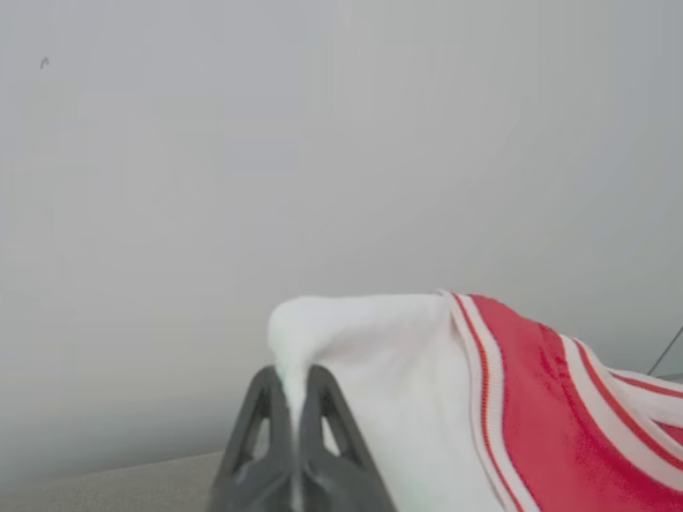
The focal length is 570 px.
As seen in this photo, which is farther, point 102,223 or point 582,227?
point 582,227

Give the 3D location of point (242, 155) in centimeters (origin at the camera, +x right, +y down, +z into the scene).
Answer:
(-7.6, -7.8, 43.9)

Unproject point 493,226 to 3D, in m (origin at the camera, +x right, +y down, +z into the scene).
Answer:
(0.146, -0.028, 0.557)

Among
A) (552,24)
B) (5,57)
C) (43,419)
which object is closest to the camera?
(5,57)

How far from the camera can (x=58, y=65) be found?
0.364 metres

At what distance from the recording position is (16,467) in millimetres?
599

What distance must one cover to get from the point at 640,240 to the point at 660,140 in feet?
0.411

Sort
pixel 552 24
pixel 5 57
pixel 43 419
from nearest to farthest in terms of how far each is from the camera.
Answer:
pixel 5 57 → pixel 552 24 → pixel 43 419

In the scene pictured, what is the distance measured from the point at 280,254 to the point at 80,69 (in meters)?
0.221

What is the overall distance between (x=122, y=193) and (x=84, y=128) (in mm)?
58

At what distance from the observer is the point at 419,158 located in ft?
1.587

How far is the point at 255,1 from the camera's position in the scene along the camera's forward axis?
0.375 m

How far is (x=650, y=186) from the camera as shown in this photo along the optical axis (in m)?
0.578

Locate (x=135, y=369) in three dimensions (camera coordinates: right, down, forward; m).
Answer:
(-0.209, 0.116, 0.554)

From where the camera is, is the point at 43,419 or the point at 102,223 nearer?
the point at 102,223

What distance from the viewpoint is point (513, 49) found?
0.446 metres

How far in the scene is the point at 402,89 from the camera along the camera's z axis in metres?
0.441

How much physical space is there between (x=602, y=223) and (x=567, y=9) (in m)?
0.239

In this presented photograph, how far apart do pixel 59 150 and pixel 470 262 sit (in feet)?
1.276

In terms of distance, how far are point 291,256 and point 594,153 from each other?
0.291 meters

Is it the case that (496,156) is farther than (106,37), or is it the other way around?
(496,156)

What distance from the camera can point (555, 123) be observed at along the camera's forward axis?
19.65 inches

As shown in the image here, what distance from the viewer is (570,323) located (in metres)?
0.686
